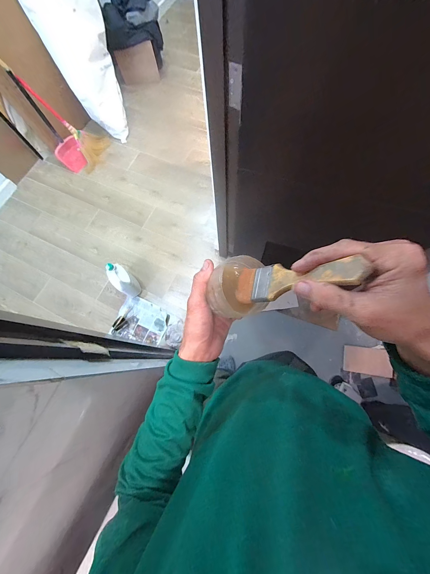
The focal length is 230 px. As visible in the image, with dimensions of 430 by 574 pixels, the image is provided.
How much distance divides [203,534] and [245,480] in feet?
0.197

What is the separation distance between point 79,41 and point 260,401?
253.7 cm

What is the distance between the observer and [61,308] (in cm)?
165.6

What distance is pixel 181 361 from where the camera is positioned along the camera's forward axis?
1.035ft

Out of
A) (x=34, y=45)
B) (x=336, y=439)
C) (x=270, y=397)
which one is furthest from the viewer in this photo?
(x=34, y=45)

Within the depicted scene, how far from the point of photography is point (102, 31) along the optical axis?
66.89 inches

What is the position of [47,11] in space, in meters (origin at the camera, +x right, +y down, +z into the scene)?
(-1.101, -1.803, 1.512)

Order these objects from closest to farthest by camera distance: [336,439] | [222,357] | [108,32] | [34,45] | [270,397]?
[336,439]
[270,397]
[222,357]
[34,45]
[108,32]

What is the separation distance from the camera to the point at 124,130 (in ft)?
6.924

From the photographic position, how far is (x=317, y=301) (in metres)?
0.201

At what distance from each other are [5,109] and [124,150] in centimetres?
85.5

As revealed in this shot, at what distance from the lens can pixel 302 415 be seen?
1.053ft

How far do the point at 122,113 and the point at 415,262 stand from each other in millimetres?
2628

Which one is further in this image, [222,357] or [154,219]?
[154,219]

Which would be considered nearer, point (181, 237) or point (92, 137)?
point (181, 237)

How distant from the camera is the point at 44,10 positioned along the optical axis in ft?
4.940

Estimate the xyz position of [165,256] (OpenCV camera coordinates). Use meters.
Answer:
(-0.378, -0.235, 1.756)

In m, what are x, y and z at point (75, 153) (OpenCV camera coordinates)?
(-1.250, -1.196, 2.062)

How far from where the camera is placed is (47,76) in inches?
67.33

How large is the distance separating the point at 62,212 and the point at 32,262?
491mm

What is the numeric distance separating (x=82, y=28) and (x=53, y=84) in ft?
1.409

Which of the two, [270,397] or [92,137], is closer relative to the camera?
[270,397]

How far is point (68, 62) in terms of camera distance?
67.44 inches
